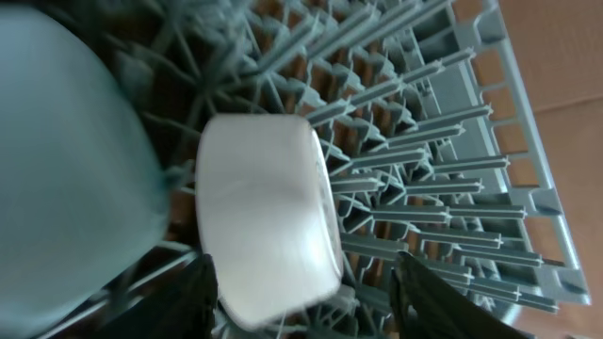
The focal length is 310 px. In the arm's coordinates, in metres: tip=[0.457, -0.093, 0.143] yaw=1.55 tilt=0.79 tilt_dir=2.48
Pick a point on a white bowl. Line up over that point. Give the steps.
White bowl: pixel (268, 217)
Spot straight below the gripper: (249, 264)
Gap right in the image: about 0.005 m
Gap up in the image: about 0.020 m
Image right, in the arm's axes = (cos(yaw), sin(yaw)) = (cos(1.55), sin(1.55)) = (0.021, 1.000)
Image up, in the arm's axes = (-sin(yaw), cos(yaw)) = (-1.000, 0.021)
Move = gap right * image right + gap up * image up = 0.005 * (0.021, 1.000) + 0.020 * (-1.000, 0.021) = (-0.020, 0.005) m
Goal = tip + move = (0.457, -0.093) + (-0.020, 0.005) = (0.437, -0.088) m
Length of the move = sqrt((-0.020)^2 + 0.005^2) = 0.021 m
Lined up to begin with (within 0.02 m)? 0.021 >= 0.02, so no
